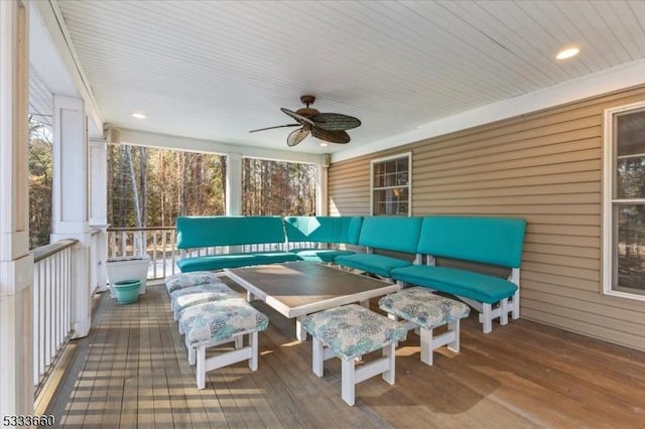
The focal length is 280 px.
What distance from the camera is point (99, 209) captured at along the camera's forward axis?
4363 mm

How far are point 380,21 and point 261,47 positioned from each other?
997 mm

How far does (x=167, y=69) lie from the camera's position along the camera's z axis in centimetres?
277

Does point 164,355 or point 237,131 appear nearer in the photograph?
point 164,355

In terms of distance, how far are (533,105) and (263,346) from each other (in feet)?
13.0

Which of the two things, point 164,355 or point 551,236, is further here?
point 551,236

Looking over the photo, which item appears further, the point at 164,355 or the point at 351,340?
the point at 164,355

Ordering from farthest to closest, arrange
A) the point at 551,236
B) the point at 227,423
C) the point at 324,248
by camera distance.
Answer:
1. the point at 324,248
2. the point at 551,236
3. the point at 227,423

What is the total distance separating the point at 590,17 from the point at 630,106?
1.22 metres

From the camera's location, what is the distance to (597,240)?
111 inches

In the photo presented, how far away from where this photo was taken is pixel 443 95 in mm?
3436

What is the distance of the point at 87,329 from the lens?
2.85 metres

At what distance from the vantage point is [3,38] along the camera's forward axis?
4.13 ft

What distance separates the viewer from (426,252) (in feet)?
13.5

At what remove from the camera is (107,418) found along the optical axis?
1.70 meters

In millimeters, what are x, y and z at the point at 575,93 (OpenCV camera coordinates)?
(2658, -1273, 2965)

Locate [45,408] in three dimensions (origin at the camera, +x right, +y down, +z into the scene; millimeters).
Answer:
(-1736, 1217, 1774)

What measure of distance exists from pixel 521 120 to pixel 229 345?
4137 mm

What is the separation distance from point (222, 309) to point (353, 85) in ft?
8.60

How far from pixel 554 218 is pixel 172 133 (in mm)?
5743

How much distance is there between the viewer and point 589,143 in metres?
2.89

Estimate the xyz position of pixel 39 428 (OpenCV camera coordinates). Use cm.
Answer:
(-161, 122, 162)

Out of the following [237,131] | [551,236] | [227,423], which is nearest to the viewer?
[227,423]
